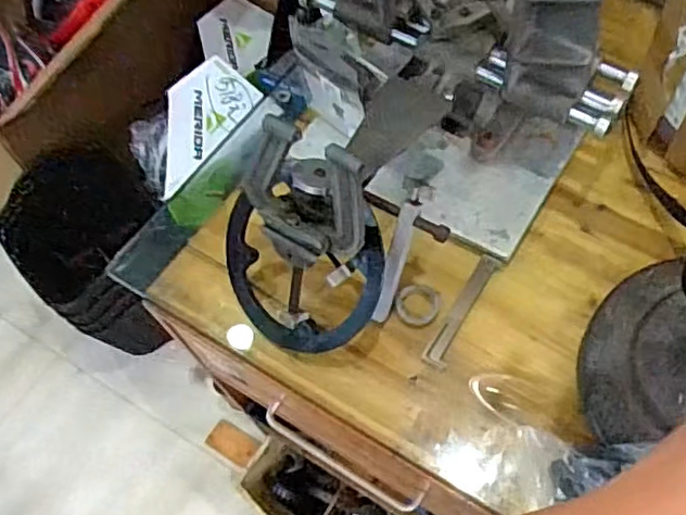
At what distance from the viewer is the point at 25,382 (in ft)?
5.27

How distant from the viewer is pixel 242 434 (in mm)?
1472

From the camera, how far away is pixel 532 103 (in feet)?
2.14

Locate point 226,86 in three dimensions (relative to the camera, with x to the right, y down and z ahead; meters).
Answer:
(-0.225, -0.337, 1.370)

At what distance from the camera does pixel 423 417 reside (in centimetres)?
60.9

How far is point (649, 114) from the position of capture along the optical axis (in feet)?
2.37

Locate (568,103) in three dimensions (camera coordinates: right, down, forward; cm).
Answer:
(22.7, -15.3, 64.6)

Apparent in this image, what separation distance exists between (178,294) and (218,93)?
2.384 feet

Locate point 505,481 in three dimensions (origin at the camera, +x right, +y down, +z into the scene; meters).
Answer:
(0.148, 0.203, 0.566)

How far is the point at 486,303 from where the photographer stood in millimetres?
662

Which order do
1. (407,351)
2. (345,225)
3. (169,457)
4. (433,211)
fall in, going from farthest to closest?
(169,457) → (433,211) → (407,351) → (345,225)

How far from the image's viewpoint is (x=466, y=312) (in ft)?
2.17

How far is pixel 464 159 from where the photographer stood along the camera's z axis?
74.9cm

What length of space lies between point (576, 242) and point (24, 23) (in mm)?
1437

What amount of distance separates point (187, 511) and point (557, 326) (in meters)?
1.05

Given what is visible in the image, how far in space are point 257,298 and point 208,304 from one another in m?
0.07

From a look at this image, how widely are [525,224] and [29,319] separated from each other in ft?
4.79

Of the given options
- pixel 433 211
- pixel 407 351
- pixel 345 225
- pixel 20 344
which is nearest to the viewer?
pixel 345 225

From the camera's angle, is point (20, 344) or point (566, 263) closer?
point (566, 263)

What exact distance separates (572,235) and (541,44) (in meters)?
0.20

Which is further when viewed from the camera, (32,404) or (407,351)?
(32,404)

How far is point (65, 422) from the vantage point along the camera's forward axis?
1511mm

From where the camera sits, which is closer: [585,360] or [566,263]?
[585,360]
